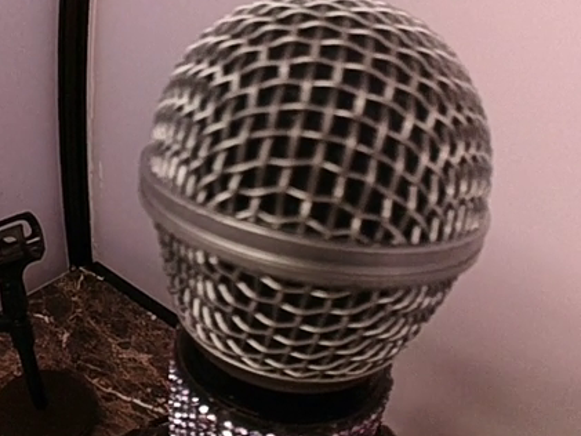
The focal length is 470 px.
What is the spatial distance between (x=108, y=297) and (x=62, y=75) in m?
0.311

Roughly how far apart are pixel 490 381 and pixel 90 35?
0.620 m

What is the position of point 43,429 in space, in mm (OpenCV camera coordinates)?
(-249, 218, 404)

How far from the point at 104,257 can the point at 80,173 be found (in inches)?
5.52

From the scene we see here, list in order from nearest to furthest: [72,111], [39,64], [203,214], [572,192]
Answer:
[203,214] → [572,192] → [39,64] → [72,111]

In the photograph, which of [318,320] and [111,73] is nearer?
[318,320]

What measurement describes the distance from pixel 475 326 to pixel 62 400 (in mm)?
428

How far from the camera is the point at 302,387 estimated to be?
6.1 cm

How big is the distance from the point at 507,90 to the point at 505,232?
0.118 metres

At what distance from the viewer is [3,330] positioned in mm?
360

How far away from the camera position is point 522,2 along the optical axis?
0.991ft

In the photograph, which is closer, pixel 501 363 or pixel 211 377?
pixel 211 377

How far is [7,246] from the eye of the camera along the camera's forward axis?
32.3 centimetres

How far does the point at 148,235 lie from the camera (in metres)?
0.615

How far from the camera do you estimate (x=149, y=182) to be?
0.055 m

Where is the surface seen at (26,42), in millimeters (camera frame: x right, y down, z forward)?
(-326, -219, 497)

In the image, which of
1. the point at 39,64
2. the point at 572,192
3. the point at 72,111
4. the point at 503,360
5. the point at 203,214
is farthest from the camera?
the point at 72,111

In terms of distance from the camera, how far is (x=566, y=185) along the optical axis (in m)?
0.333

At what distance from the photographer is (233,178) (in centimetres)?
4.9

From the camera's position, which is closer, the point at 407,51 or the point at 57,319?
the point at 407,51

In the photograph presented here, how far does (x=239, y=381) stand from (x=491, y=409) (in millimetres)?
464

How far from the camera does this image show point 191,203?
51mm

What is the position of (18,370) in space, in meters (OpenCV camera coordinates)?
(-0.319, 0.183, 0.476)
